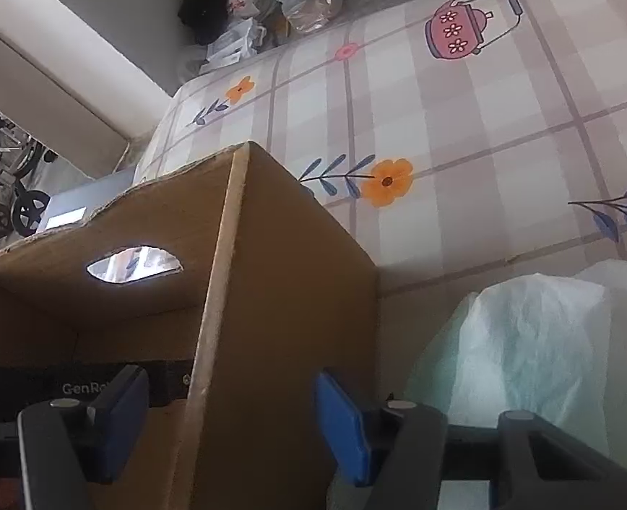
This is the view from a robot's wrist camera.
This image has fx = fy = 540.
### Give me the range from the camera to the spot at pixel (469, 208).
30.1 cm

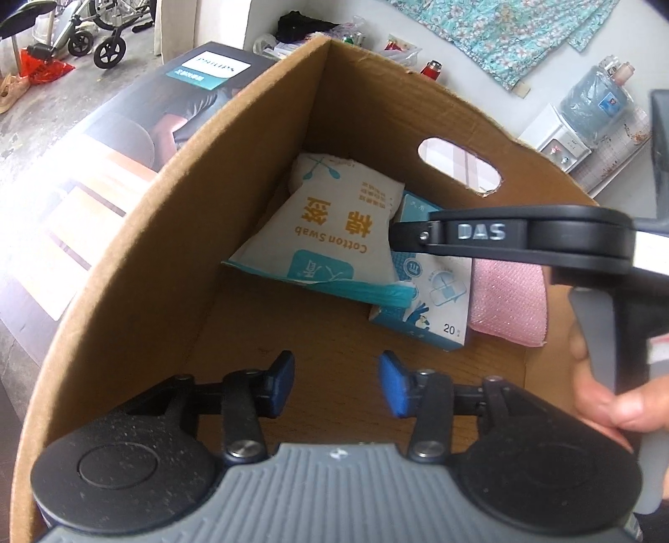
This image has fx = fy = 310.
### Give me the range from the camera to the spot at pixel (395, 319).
21.1 cm

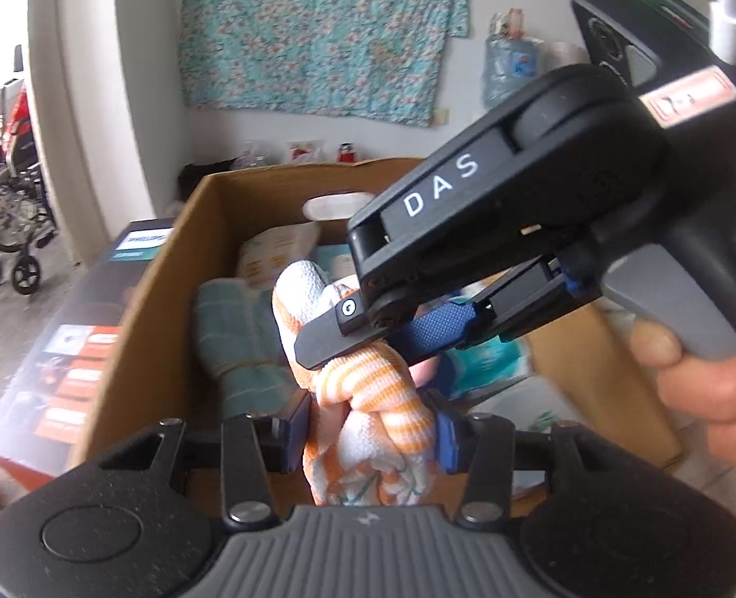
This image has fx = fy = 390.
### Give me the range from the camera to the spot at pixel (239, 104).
168.0 cm

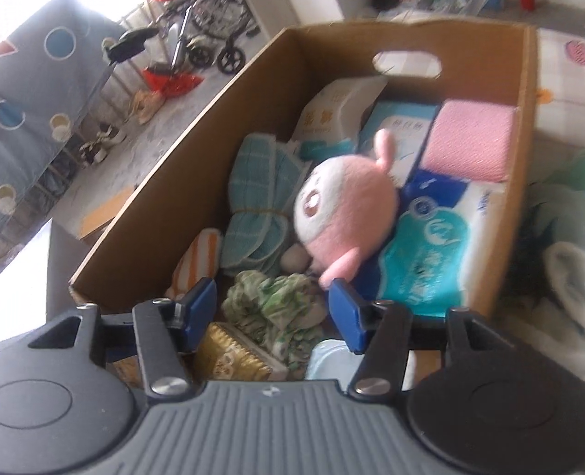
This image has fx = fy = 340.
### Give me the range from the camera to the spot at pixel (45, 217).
199.5 cm

